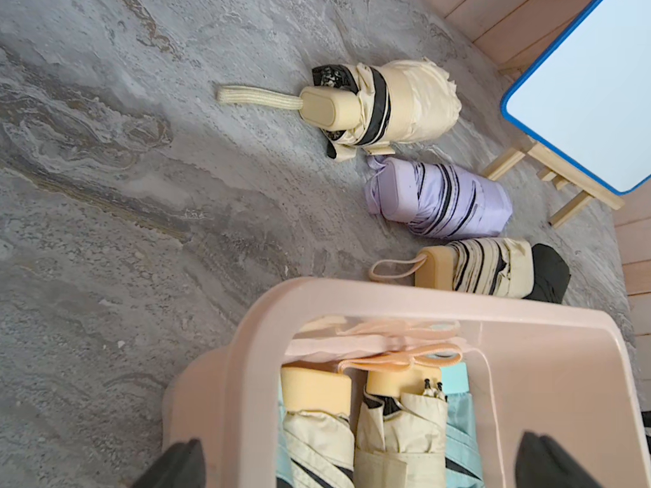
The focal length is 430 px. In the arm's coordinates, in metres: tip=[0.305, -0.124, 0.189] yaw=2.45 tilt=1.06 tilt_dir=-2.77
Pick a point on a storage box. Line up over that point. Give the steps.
Storage box: at (547, 363)
Going straight down, the gripper lands at: (138, 426)
Gap right in the picture ≈ 0.247 m
Gap up in the picture ≈ 0.033 m
Picture right, in the arm's axes = (cos(yaw), sin(yaw)) = (cos(2.45), sin(2.45)) = (-0.770, 0.638)
Picture up, in the arm's axes = (-sin(yaw), cos(yaw)) = (-0.638, -0.770)
Move = gap right × picture right + gap up × picture up = 0.247 × (-0.770, 0.638) + 0.033 × (-0.638, -0.770) = (-0.211, 0.132) m
New position = tip + move = (0.305, -0.124) + (-0.211, 0.132) = (0.094, 0.008) m
Distance to move = √((-0.211)² + 0.132²) = 0.249 m
Lined up to begin with (within 0.02 m)? 0.249 ≥ 0.02, so no
